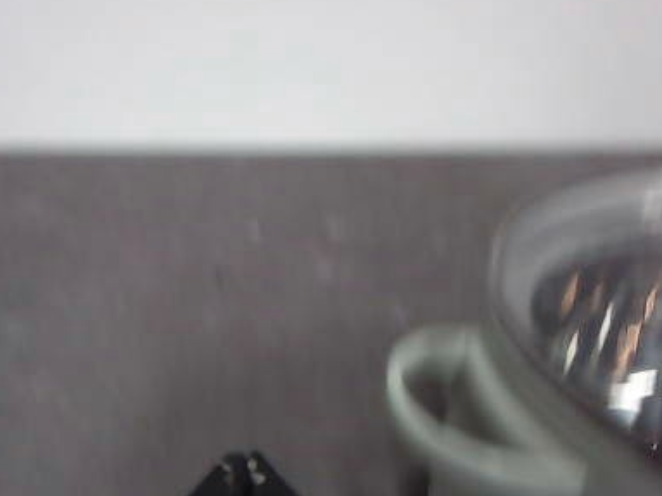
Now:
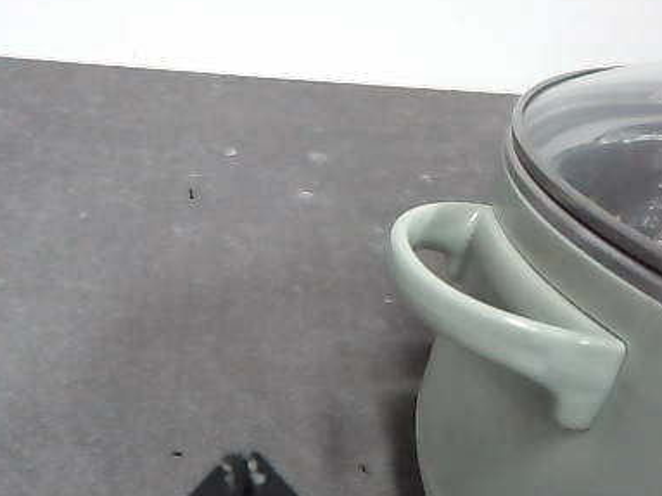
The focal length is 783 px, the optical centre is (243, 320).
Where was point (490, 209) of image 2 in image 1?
[477, 335]
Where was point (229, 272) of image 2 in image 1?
[255, 356]
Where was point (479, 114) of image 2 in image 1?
[490, 176]
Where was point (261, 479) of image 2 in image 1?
on the gripper
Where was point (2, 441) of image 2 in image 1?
out of view
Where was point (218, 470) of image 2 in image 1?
on the gripper
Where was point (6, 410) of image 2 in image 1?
out of view
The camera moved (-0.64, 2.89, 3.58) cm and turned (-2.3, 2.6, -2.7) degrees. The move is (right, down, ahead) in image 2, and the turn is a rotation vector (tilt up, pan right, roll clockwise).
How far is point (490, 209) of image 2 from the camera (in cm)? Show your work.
Match in image 1: (477, 335)
Lens distortion: small
Corrected for the turn = (477, 335) rotated by (2.3, -2.6, 2.7) degrees = (439, 314)
Parallax in y = 314 - 209 = 105 px
Pixels from centre = 314 - 320 = -6 px
Depth = (focal length * move down - pixels from centre * move ahead) / parallax = (783 * 2.89 - (-6) * 3.58) / 105 = (2262.87 - (-21.48)) / 105 = 2284.35 / 105 = 21.8 cm
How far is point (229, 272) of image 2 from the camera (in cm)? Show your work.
Match in image 1: (255, 356)
Lens distortion: small
Corrected for the turn = (255, 356) rotated by (2.3, -2.6, 2.7) degrees = (219, 324)
Parallax in y = 324 - 272 = 52 px
Pixels from centre = 324 - 320 = 4 px
Depth = (focal length * move down - pixels from centre * move ahead) / parallax = (783 * 2.89 - 4 * 3.58) / 52 = (2262.87 - 14.32) / 52 = 2248.55 / 52 = 43.2 cm
